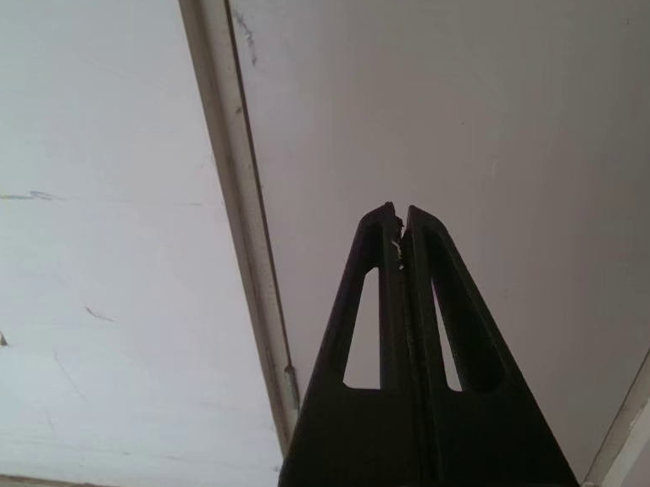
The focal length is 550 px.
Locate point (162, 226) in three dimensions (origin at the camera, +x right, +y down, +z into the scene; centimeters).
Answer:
(-19.0, -2.0, 66.0)

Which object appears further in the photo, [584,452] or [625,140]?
[584,452]

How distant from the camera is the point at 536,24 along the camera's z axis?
0.475 metres

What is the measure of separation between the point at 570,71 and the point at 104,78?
17.27 inches

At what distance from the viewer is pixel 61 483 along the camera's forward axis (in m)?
1.210

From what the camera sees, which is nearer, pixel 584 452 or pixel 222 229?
pixel 222 229

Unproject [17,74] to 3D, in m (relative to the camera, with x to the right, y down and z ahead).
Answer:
(-0.299, -0.165, 0.555)

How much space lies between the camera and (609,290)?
65.8 centimetres

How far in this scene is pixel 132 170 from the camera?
611 millimetres

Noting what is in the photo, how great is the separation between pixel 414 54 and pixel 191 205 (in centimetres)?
29.3

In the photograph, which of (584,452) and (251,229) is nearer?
(251,229)

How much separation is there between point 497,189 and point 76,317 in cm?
59.9

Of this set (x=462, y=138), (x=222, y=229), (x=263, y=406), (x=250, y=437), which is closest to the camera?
(x=462, y=138)

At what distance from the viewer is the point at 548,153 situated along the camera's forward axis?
21.87 inches

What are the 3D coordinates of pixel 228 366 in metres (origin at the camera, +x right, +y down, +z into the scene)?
(-0.142, 0.182, 0.827)

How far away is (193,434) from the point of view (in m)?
0.980

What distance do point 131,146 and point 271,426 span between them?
535mm

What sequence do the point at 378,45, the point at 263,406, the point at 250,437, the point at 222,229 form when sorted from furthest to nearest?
the point at 250,437 > the point at 263,406 > the point at 222,229 > the point at 378,45

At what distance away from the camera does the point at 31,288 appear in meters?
0.772

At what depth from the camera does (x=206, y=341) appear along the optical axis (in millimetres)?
794

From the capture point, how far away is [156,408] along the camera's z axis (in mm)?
935

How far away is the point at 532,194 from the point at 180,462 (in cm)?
83.1

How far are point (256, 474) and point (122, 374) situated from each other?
340mm
